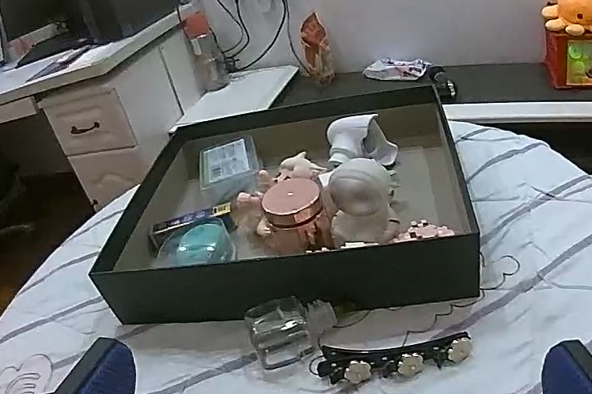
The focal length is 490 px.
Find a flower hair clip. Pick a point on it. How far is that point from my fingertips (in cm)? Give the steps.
Where the fingertips would meet: pixel (339, 341), depth ≈ 12.9 cm
Flower hair clip: pixel (342, 365), depth ≈ 28.1 cm
Ahead = object depth − fingertip depth = 28.1 − 12.9 = 15.2 cm
Right of the fingertips ≈ 0.3 cm
Down from the fingertips ≈ 5.8 cm
Straight-line distance = √(ahead² + right² + down²) = √(15.2² + 0.3² + 5.8²) = 16.3 cm
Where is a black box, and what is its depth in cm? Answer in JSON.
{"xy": [421, 270], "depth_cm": 30.0}
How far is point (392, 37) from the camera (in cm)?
144.3
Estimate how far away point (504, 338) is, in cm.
27.9
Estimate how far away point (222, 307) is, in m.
0.330
